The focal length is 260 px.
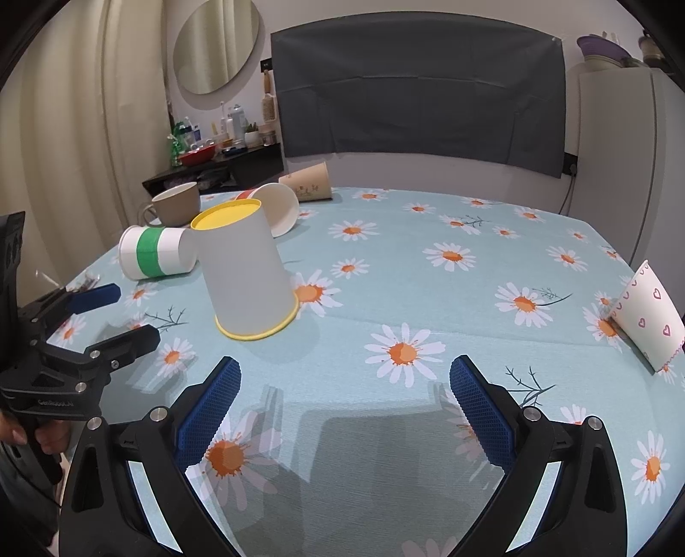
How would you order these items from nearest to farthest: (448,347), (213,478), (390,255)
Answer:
1. (213,478)
2. (448,347)
3. (390,255)

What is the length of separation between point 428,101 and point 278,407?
99.5cm

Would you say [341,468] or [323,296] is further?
[323,296]

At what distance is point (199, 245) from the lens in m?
0.159

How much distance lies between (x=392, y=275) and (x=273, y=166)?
3.161 feet

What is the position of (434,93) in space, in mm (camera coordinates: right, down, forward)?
(330, -674, 704)

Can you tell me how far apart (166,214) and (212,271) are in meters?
0.359

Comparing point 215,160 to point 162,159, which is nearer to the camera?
point 215,160

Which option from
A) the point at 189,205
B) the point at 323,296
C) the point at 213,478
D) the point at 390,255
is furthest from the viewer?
the point at 189,205

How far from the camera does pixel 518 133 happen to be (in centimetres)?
67.3

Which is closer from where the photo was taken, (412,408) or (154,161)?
(412,408)

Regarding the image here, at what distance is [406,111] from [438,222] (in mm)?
696

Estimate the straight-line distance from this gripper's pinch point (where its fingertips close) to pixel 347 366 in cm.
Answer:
4.3

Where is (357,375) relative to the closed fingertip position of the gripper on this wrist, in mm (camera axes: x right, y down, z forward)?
(10, 22, 34)

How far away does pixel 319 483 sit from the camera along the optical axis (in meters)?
0.107

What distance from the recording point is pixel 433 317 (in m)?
0.199

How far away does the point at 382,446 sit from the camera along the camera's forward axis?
0.122 metres

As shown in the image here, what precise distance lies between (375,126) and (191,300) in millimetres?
910

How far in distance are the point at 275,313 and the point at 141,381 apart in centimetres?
13.0

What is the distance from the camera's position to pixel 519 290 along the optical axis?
0.216 m

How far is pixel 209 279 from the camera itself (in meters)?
0.172

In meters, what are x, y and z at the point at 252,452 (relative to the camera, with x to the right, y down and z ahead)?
(-0.050, 0.094, 0.120)

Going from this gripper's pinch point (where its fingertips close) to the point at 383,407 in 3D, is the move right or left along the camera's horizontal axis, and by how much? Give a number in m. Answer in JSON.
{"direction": "right", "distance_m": 0.024}

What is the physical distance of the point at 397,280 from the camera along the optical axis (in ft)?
0.794

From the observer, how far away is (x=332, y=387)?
15.7cm

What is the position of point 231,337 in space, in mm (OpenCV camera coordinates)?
(-87, 42, 194)

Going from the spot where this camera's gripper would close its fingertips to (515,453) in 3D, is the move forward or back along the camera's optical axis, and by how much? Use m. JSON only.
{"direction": "back", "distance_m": 0.077}
